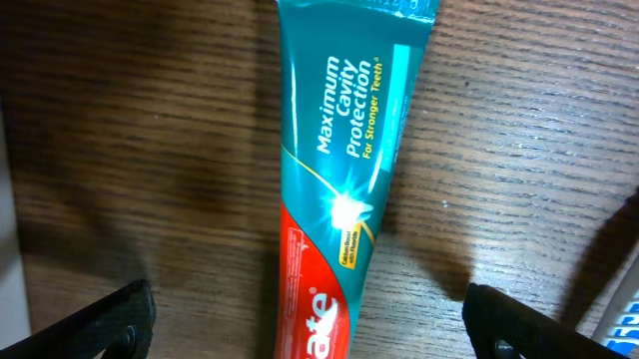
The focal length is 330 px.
Query: Tell me how to nudge the arm so it's aiming right at the toothpaste tube at pixel x=353, y=40. Roughly is fine.
Result: 0 inches to the right, then 3 inches up
